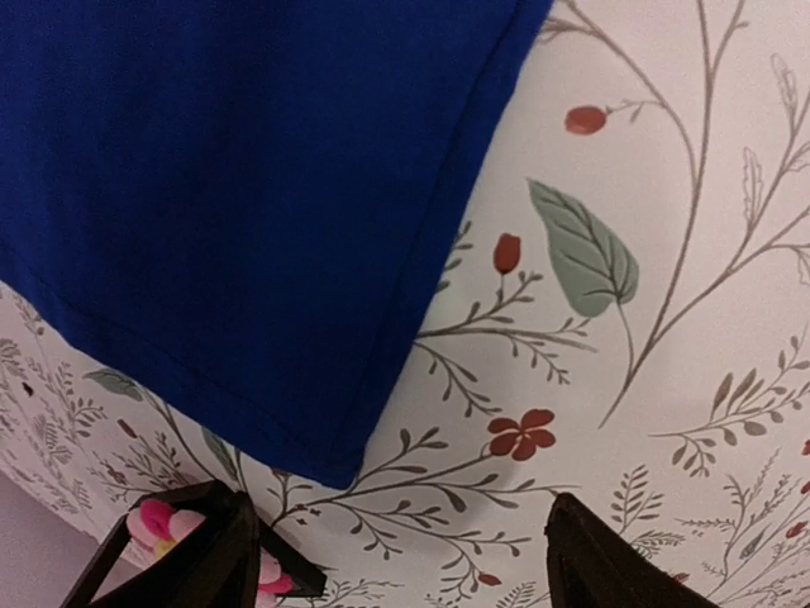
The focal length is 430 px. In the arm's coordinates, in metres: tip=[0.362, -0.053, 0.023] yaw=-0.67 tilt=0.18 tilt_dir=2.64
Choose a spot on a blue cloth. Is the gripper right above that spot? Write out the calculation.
Blue cloth: at (237, 180)
Where the gripper would land: (418, 452)
Error right in the picture ≈ -0.041 m
Error up in the picture ≈ 0.072 m
Picture right, in the arm's axes = (cos(yaw), sin(yaw)) = (cos(-0.67), sin(-0.67)) = (0.784, -0.621)
Picture up, in the arm's axes = (-sin(yaw), cos(yaw)) = (0.621, 0.784)
Move = error right × picture right + error up × picture up = -0.041 × (0.784, -0.621) + 0.072 × (0.621, 0.784) = (0.013, 0.082) m
Goal = tip + move = (0.362, -0.053) + (0.013, 0.082) = (0.375, 0.029) m
Distance to move = √(0.013² + 0.082²) = 0.083 m
Lined up (within 0.02 m)? 0.083 ≥ 0.02, so no
